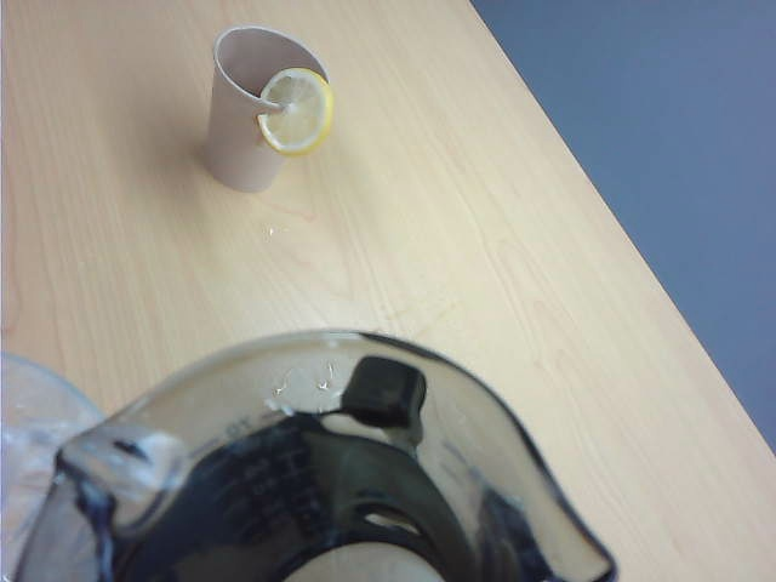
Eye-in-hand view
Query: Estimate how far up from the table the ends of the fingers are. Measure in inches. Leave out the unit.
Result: 8.8
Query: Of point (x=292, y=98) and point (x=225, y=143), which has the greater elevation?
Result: point (x=292, y=98)
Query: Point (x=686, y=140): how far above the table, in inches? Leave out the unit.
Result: 4.2
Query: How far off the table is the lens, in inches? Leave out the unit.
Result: 12.5
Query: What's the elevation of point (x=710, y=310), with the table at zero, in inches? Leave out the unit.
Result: 1.0
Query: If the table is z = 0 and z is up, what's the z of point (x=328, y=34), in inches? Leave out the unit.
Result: 0.0
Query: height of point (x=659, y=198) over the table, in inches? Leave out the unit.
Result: 2.0
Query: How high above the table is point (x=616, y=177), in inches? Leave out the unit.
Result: 1.0
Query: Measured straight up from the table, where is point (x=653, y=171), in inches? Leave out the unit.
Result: 2.4
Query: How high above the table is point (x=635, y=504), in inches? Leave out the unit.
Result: 0.0
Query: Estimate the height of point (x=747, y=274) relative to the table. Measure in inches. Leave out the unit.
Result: 3.0
